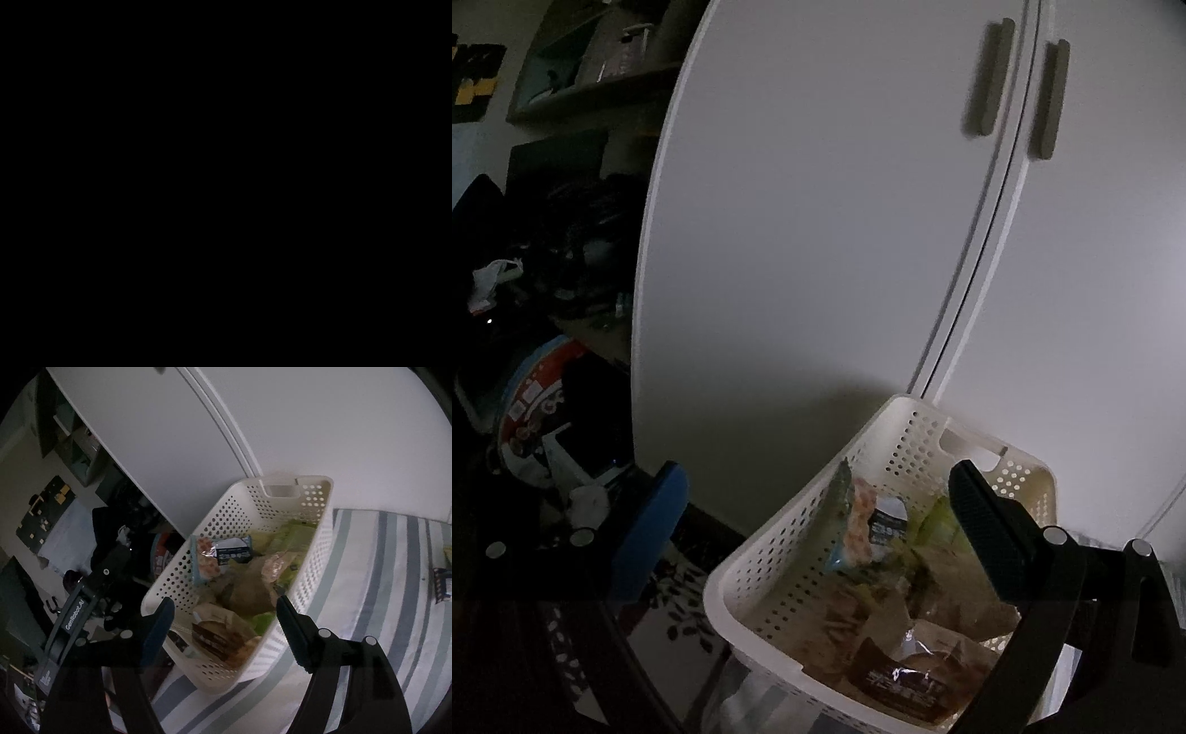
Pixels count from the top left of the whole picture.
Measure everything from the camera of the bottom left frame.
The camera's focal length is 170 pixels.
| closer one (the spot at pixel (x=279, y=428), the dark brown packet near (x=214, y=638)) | dark brown packet near (x=214, y=638) |
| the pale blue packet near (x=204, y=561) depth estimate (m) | 0.26 |
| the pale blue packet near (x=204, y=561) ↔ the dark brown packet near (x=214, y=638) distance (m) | 0.11 |
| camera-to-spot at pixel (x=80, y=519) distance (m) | 1.43 |
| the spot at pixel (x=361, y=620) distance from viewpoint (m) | 0.16 |
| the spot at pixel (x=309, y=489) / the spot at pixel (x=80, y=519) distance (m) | 2.15 |
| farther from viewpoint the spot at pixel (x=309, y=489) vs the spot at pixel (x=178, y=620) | spot at pixel (x=178, y=620) |
